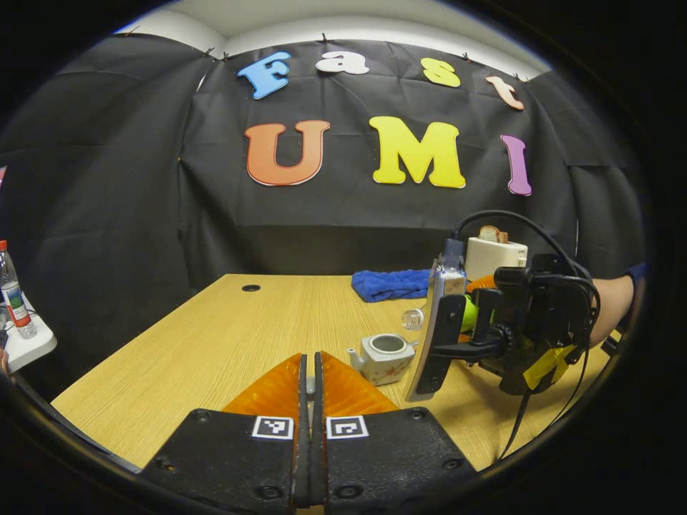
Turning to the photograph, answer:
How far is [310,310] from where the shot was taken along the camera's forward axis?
0.48 m

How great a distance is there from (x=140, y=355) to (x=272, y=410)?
1.078ft

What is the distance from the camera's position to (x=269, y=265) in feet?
2.42

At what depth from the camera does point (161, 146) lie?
1.700 feet

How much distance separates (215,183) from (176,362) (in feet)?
2.19

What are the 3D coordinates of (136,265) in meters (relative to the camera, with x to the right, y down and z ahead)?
(-0.639, 0.023, 0.496)

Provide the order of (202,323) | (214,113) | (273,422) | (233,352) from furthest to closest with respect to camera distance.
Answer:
(214,113) → (202,323) → (233,352) → (273,422)

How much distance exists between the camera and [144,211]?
510 mm

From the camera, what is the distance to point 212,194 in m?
0.67

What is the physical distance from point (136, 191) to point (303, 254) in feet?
2.03

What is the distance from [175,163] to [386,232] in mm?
802

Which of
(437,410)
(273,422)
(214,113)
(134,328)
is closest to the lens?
(273,422)

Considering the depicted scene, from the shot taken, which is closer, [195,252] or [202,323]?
[202,323]

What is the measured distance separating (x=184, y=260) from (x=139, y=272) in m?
0.19

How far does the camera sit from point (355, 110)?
0.68 meters

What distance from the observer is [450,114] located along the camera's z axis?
667 mm

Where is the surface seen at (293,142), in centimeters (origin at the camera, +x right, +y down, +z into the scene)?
(-15.5, -45.1, 68.4)

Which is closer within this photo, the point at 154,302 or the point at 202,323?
the point at 202,323

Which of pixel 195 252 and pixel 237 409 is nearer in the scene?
pixel 237 409

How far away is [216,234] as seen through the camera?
0.71 metres

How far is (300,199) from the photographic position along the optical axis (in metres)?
0.70

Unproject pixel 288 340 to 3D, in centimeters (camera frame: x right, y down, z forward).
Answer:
(-8.7, 15.8, 34.8)

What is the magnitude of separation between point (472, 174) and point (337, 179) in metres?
0.51
